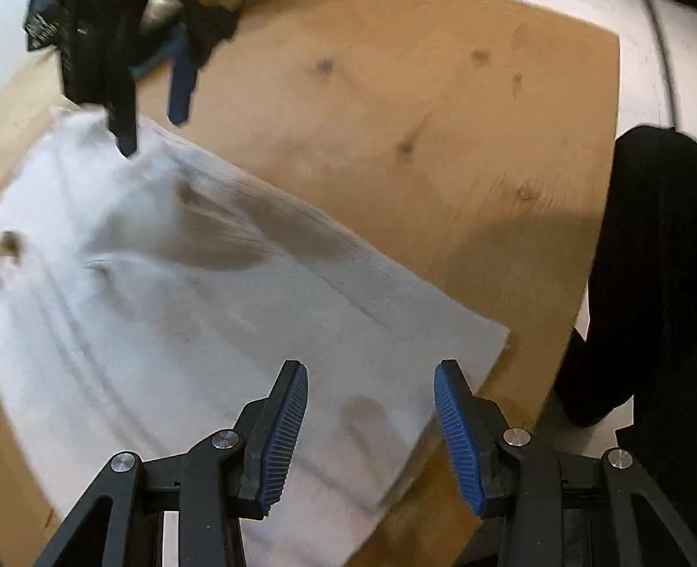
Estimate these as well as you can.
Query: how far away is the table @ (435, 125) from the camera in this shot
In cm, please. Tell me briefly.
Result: Approximately 20 centimeters.
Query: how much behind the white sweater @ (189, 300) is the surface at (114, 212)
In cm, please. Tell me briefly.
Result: 4 centimeters.
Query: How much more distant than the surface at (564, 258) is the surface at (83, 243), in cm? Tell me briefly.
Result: About 5 centimeters.
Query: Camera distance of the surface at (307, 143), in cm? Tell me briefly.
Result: That's 21 centimeters.
